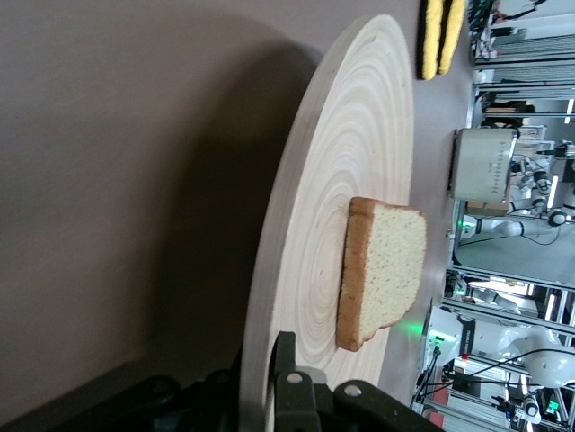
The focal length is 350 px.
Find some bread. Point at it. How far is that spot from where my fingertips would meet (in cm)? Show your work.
Where the fingertips would meet: pixel (268, 351), depth: about 16.4 cm
Bread: pixel (386, 270), depth: about 27.9 cm
Ahead = object depth - fingertip depth = 27.9 - 16.4 = 11.5 cm
Right of the fingertips: about 8.8 cm
Down from the fingertips: about -2.2 cm
Distance = sqrt(ahead^2 + right^2 + down^2) = sqrt(11.5^2 + 8.8^2 + (-2.2)^2) = 14.6 cm
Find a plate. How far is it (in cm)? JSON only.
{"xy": [359, 180], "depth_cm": 25.5}
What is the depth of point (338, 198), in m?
0.23
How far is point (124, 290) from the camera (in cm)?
11.9
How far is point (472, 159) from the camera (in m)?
1.16
